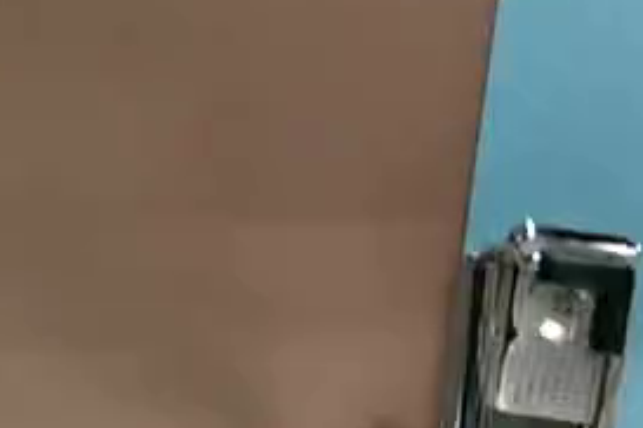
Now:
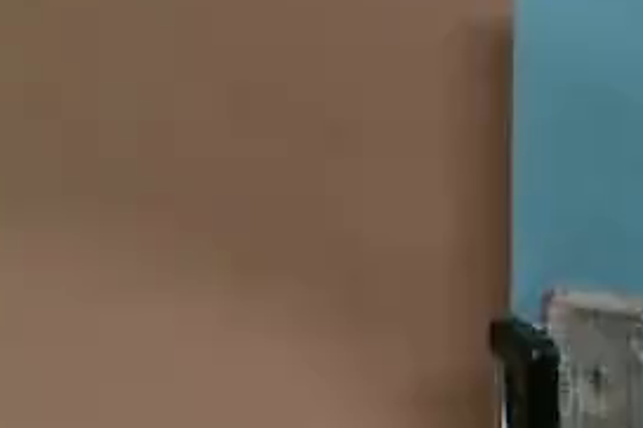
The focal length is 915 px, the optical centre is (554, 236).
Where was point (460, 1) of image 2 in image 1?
[427, 205]
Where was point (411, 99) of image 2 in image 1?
[361, 306]
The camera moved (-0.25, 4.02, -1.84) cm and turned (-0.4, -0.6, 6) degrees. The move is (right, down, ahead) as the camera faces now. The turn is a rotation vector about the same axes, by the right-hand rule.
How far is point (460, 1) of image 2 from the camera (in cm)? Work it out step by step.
Match in image 1: (427, 205)
Lens distortion: small
Corrected for the turn = (427, 205) rotated by (0.4, 0.6, -6) degrees = (434, 212)
Disparity in y = 212 − 1 = 211 px
Pixels from centre = 212 − 236 = -24 px
Depth = (focal length × move down − pixels from centre × move ahead) / disparity = (915 × 4.02 − (-24) × (-1.84)) / 211 = (3678.3 − 44.16) / 211 = 3634.14 / 211 = 17.2 cm
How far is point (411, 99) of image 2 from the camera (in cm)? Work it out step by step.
Match in image 1: (361, 306)
Lens distortion: small
Corrected for the turn = (361, 306) rotated by (0.4, 0.6, -6) degrees = (379, 319)
Disparity in y = 319 − 99 = 220 px
Pixels from centre = 319 − 236 = 83 px
Depth = (focal length × move down − pixels from centre × move ahead) / disparity = (915 × 4.02 − 83 × (-1.84)) / 220 = (3678.3 − (-152.72)) / 220 = 3831.02 / 220 = 17.4 cm
